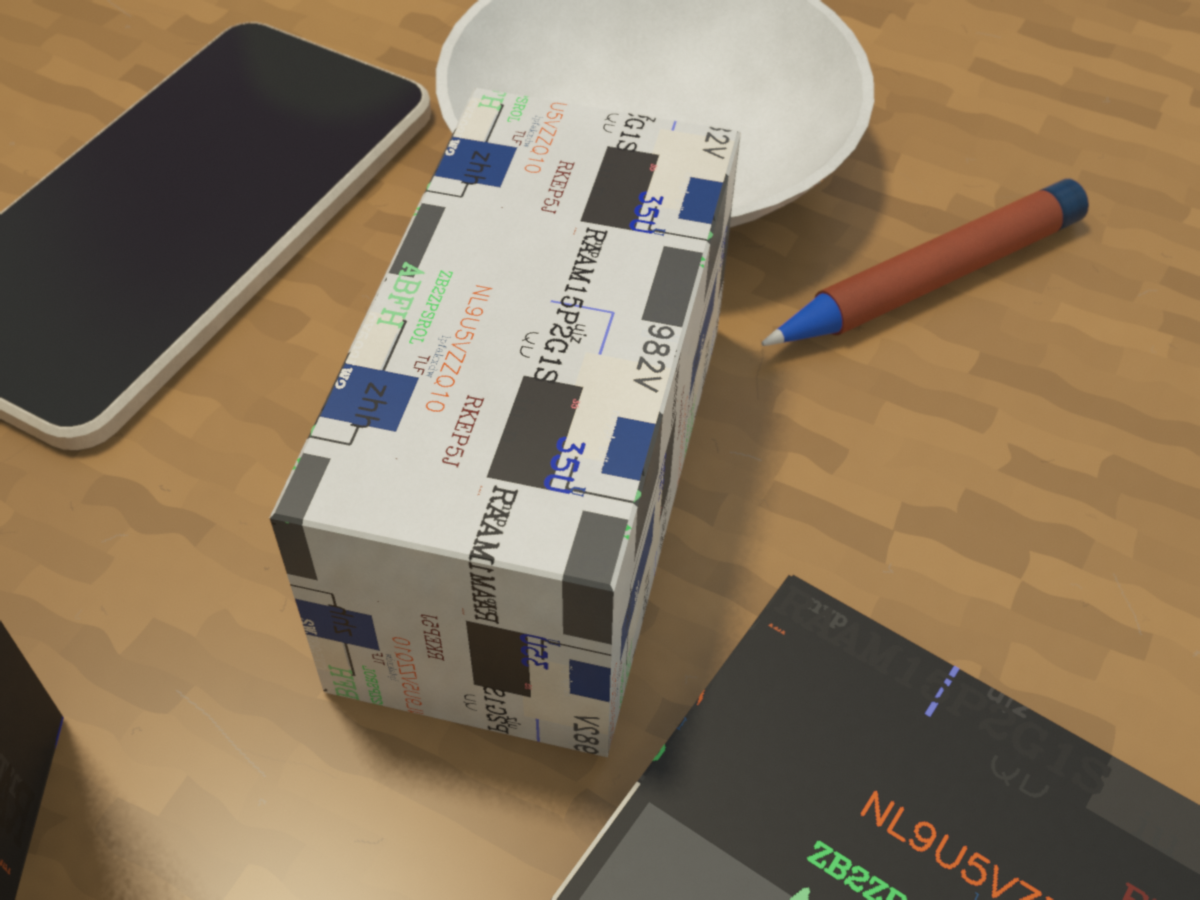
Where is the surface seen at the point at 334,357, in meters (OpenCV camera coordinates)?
(-0.069, -0.024, 0.358)

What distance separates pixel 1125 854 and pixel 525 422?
0.141 metres

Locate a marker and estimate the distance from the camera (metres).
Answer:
[936, 262], 0.366 metres

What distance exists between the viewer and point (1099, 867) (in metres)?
0.260

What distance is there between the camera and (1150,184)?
403 millimetres

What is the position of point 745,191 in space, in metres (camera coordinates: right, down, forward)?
(0.042, -0.074, 0.392)

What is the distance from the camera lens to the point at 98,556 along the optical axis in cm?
31.9

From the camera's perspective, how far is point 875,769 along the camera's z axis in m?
0.272

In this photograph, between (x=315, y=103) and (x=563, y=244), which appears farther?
(x=315, y=103)

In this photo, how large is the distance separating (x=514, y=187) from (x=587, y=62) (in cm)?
14.1

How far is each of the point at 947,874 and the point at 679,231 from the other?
5.49 inches

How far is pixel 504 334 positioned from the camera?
0.272m

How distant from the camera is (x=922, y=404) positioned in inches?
13.80

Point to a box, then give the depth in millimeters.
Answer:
(515, 422), 259 millimeters

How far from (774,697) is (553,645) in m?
0.053

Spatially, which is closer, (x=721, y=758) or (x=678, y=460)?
(x=721, y=758)

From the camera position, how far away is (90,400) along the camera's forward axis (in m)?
0.337

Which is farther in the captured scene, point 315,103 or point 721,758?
point 315,103

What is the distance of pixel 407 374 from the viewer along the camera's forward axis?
0.266m
